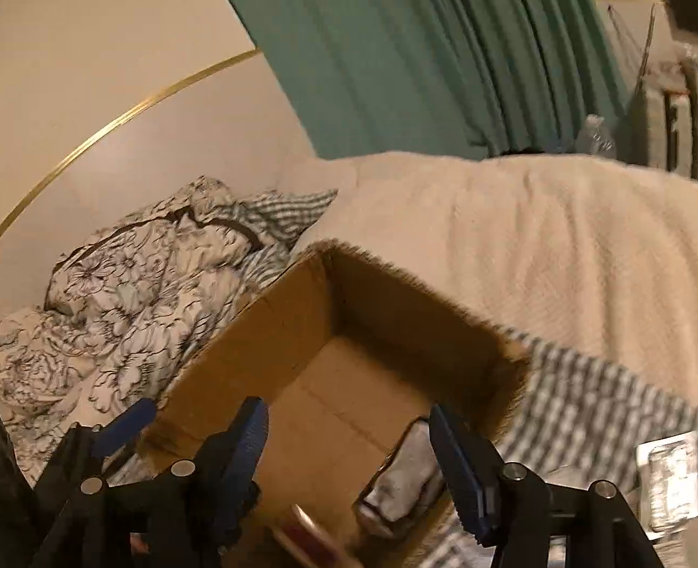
Estimate depth: the spot at pixel (307, 311).
About 34.0cm.
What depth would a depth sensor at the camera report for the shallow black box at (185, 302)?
I don't see a shallow black box.
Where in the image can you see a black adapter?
I can't spot any black adapter.
What depth would a depth sensor at the camera report for the packet at (404, 482)?
Maybe 25.6cm.
